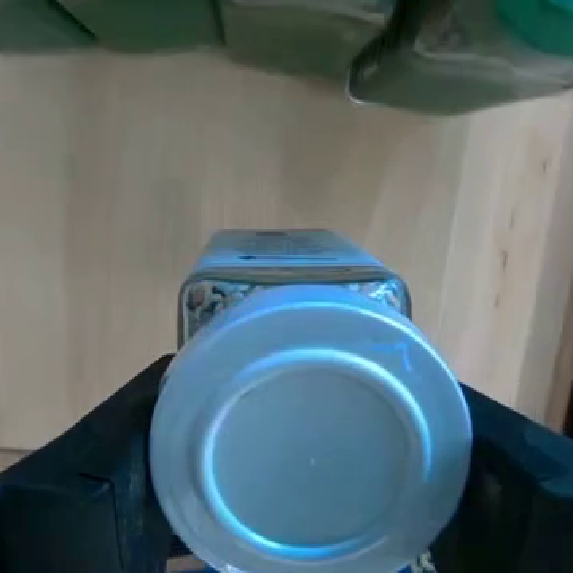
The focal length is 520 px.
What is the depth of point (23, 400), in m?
0.23
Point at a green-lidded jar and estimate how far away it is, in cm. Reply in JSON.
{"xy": [470, 54], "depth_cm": 10.5}
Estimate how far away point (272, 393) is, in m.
0.07
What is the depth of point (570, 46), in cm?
9.0
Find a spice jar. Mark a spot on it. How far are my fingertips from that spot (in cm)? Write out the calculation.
Where the fingertips would meet: pixel (291, 375), depth ~ 10.9 cm
Spice jar: pixel (311, 432), depth ~ 7.1 cm
Forward = object depth - fingertip depth = 7.1 - 10.9 = -3.8 cm
Right of the fingertips ~ -0.1 cm
Down from the fingertips ~ 0.1 cm
Distance = sqrt(forward**2 + right**2 + down**2) = sqrt((-3.8)**2 + (-0.1)**2 + 0.1**2) = 3.8 cm
